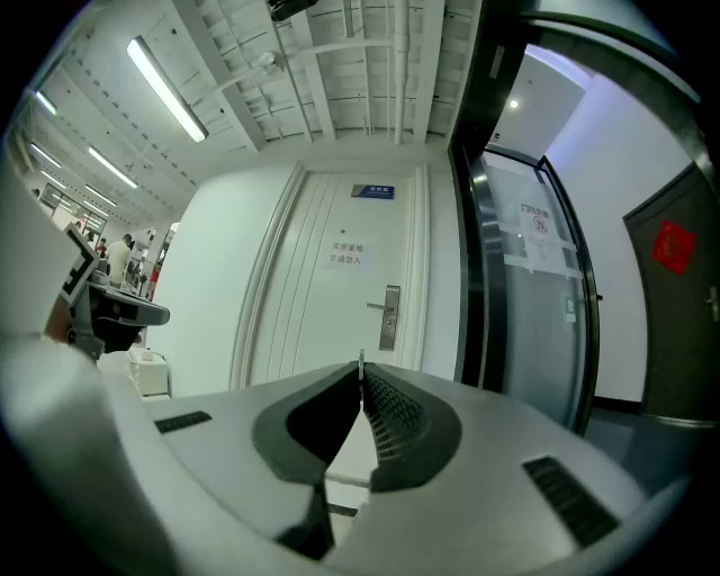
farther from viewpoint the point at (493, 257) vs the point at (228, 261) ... The point at (228, 261)
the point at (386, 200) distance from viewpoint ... 1.15 metres
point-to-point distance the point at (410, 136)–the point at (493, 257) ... 1.57 metres
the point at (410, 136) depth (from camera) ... 1.41 metres
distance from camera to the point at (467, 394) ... 0.06 metres
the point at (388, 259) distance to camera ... 1.00 metres
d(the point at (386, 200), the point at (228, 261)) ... 1.22 metres
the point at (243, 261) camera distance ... 1.01 metres
